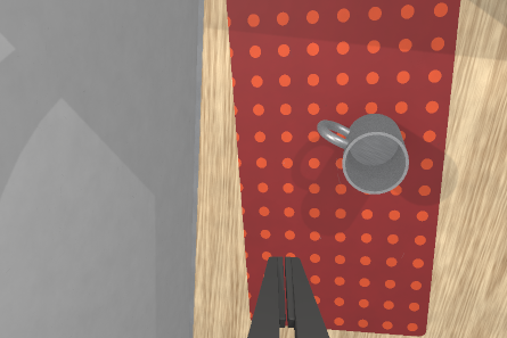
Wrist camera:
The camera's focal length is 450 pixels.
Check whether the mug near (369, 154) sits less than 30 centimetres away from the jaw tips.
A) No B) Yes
A)
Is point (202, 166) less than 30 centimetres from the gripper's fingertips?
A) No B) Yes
A)
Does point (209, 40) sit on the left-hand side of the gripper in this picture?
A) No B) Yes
B)
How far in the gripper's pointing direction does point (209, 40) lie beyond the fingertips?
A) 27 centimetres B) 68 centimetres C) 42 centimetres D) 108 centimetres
C)
